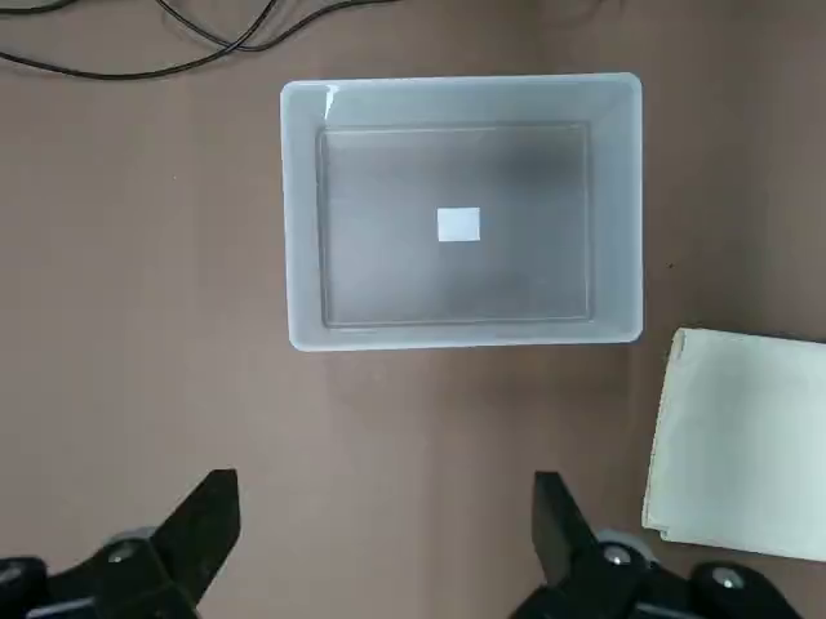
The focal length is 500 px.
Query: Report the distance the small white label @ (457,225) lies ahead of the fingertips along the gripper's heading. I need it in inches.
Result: 16.3 inches from the fingertips.
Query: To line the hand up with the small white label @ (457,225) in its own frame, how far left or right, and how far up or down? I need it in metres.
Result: In the gripper's own frame, pointing the fingers straight at the small white label @ (457,225) calls for a shift of 0.048 metres right and 0.100 metres up.
